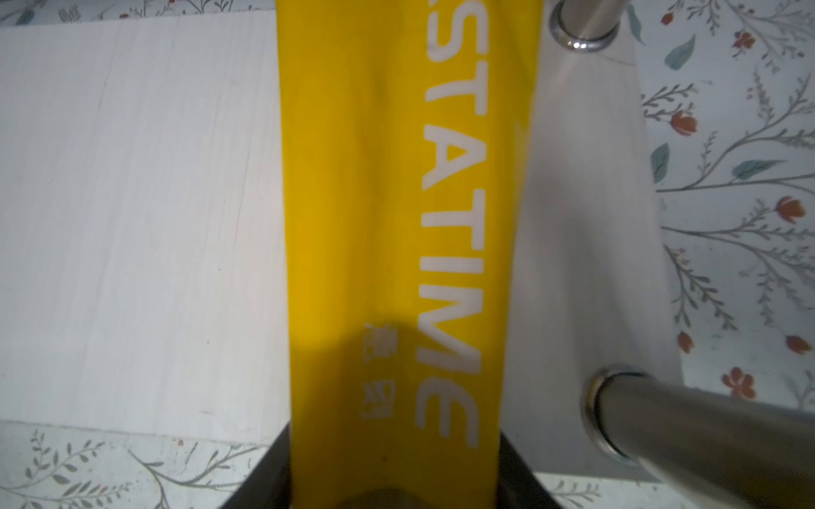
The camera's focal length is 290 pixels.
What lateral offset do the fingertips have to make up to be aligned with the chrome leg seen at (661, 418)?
right by 7.4 centimetres
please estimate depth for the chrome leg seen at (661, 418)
8.0 centimetres
